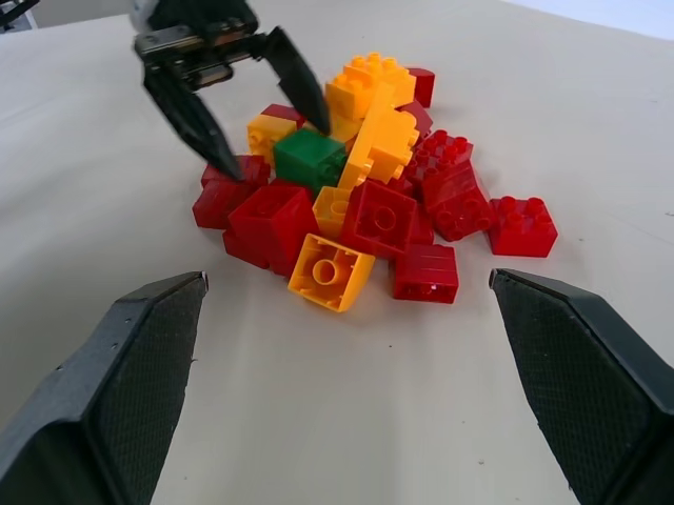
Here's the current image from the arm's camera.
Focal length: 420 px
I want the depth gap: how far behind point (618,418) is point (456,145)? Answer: 21.6 centimetres
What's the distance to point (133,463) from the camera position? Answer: 6.4 centimetres
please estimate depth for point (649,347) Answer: 6.5 centimetres
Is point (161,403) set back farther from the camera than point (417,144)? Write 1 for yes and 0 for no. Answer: 0
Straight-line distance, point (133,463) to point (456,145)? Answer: 26.2 centimetres
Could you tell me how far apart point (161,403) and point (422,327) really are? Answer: 14.3 centimetres
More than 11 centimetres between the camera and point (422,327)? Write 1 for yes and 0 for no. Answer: 1
